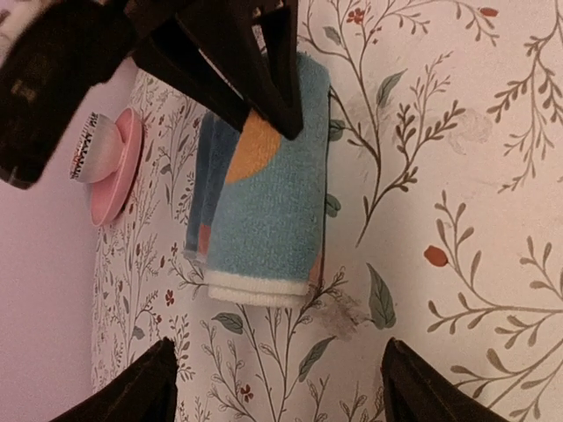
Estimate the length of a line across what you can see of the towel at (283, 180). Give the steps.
Actual size ≈ 5.0 cm
Edge pixels: (226, 178), (326, 182)
Size in pixels = sqrt((326 - 226)^2 + (182 - 178)^2) = 100 px
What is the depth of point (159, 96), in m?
0.40
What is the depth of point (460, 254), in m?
0.11
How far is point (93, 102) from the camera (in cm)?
51.9
